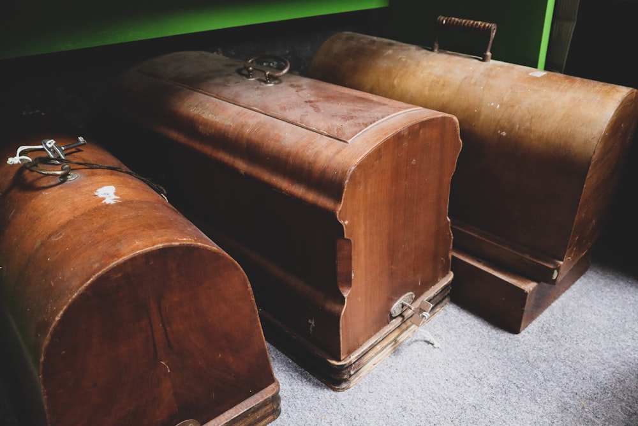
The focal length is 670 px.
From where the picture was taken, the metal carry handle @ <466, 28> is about 40.8 inches away.
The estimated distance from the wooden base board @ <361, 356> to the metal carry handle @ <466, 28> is 20.6 inches.
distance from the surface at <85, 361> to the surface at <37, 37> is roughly 18.2 inches
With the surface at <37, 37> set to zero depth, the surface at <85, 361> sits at -8.5 inches.
